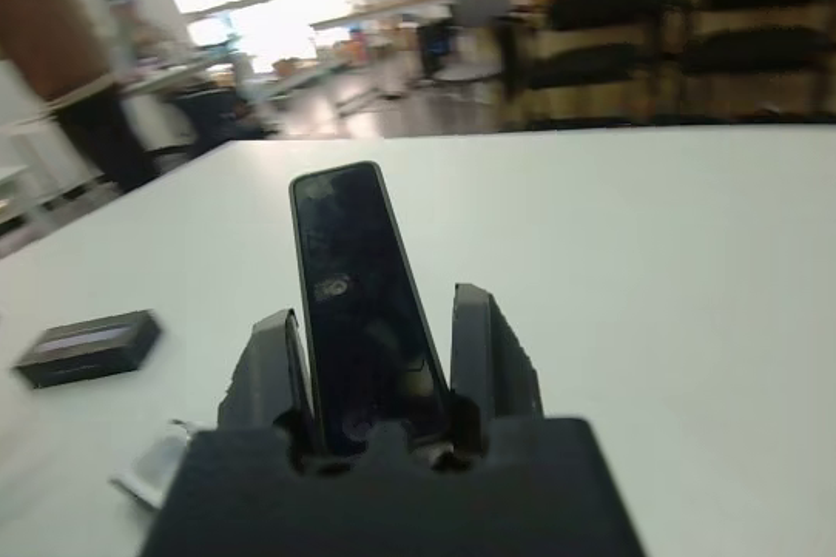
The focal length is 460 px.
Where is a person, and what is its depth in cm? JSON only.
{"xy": [34, 42], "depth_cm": 174.4}
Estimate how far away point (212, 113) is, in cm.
258.7
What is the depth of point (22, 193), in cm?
140.7
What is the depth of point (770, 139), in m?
0.444
